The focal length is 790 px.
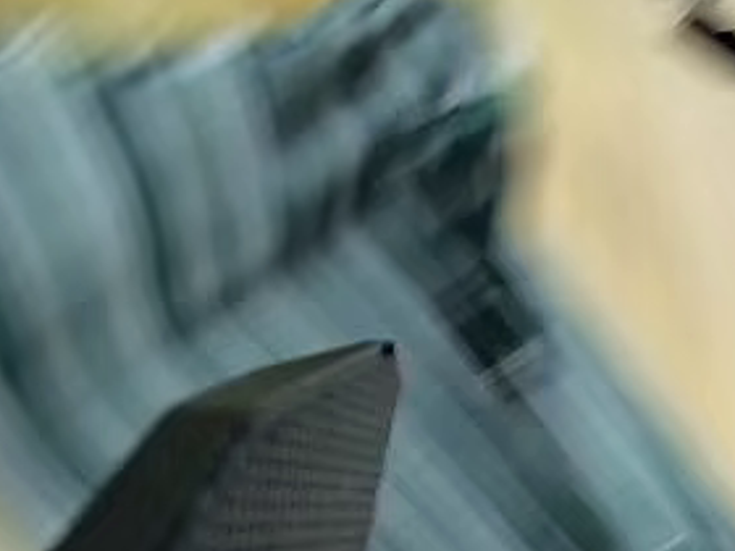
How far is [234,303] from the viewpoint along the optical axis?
24.6 cm

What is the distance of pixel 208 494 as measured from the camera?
65mm

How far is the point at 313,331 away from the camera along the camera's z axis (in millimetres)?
259

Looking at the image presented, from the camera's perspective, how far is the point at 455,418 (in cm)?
27.0

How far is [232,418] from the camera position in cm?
7.2

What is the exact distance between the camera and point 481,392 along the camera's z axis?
280 mm

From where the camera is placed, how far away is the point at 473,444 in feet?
0.882

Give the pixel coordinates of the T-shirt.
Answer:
(489,494)
